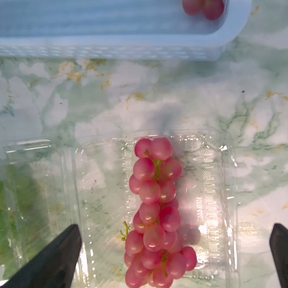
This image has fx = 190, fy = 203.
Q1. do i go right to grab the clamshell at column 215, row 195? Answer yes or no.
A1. yes

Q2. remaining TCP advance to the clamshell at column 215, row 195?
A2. About 7.9 centimeters along the axis.

